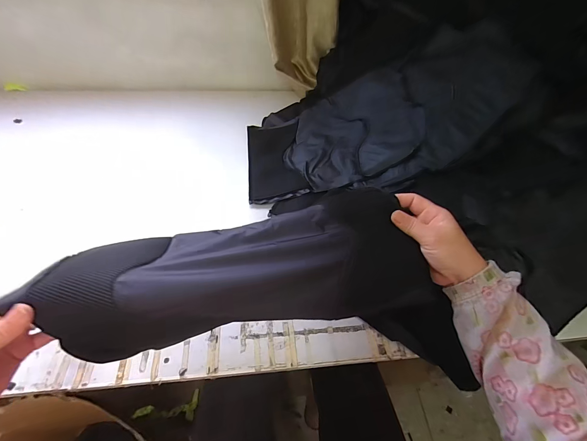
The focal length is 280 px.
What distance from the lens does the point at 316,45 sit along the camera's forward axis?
2.670 ft

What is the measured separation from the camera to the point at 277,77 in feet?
2.908

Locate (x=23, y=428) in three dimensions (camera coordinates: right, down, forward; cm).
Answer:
(-75.9, 58.4, 79.3)

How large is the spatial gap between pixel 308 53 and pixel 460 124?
1.657 ft

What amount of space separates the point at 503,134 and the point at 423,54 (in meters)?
0.254

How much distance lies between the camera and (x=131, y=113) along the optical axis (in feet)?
3.103

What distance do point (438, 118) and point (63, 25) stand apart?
3.440 feet

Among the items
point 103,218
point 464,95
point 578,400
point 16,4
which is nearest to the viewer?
point 578,400

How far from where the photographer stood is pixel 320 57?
84.5 centimetres

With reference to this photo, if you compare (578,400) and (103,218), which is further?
(103,218)

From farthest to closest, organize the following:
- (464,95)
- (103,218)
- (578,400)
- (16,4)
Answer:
(16,4) > (103,218) > (464,95) > (578,400)

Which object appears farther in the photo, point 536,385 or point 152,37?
point 152,37

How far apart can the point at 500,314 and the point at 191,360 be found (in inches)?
17.49

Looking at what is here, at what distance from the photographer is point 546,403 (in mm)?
271

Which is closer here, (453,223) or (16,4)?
(453,223)

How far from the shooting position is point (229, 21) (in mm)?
803

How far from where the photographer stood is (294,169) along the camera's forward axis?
0.716 m

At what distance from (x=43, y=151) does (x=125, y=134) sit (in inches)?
8.23

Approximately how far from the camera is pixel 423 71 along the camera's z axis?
2.114ft

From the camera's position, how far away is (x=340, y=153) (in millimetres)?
694

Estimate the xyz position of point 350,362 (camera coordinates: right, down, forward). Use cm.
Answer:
(9.6, 23.9, 47.7)

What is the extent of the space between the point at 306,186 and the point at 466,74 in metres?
0.415

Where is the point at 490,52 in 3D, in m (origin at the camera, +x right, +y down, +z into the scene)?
(0.427, -0.364, 0.612)
